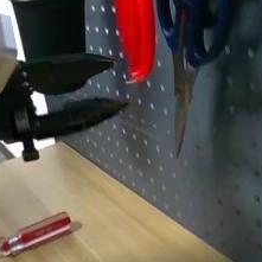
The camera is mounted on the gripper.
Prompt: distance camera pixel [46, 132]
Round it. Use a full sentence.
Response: The estimated depth of pixel [46, 132] from the camera is 14 in.

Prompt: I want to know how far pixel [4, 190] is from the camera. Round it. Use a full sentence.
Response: The camera's distance to pixel [4, 190] comes out to 27 in.

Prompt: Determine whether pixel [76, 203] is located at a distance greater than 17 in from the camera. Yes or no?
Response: yes

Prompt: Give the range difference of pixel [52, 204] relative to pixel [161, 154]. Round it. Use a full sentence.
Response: Compared with pixel [161, 154], pixel [52, 204] is farther from the lens by 5 in.

